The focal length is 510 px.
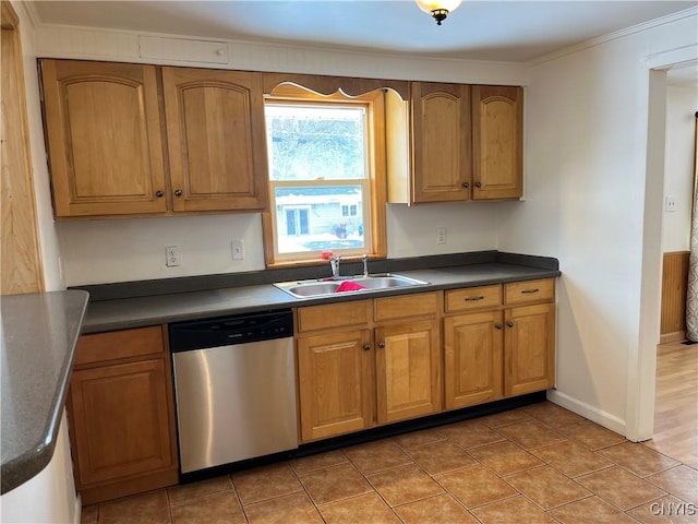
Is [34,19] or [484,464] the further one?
[484,464]

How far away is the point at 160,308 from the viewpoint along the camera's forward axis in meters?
2.52

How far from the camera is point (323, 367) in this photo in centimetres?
272

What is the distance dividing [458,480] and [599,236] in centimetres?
161

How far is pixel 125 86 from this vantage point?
2.50 meters

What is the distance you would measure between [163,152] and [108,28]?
61 cm

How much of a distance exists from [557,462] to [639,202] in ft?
4.71

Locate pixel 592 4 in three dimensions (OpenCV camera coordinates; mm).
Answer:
(1115, -1175, 2338)

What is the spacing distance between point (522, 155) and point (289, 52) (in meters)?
1.70

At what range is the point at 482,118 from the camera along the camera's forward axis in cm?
331

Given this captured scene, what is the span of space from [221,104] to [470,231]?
1978 millimetres

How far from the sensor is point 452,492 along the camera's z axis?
7.86 ft

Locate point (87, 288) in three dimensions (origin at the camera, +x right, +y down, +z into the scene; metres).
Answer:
(-1.39, 0.14, 2.71)

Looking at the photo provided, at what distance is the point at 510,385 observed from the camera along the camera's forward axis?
3236 mm

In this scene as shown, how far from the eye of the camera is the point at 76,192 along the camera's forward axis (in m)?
2.46

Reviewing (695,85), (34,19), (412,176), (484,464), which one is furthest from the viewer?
(695,85)

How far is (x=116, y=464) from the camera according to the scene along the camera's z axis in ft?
7.76

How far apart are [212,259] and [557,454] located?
220 centimetres

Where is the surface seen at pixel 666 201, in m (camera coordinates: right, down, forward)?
(2.73, -0.52, 4.39)

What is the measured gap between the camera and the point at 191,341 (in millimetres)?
2402

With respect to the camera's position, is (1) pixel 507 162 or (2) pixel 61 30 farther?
(1) pixel 507 162

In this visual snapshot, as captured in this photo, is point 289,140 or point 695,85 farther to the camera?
point 695,85

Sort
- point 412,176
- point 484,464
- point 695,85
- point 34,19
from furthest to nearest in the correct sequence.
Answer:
point 695,85, point 412,176, point 484,464, point 34,19
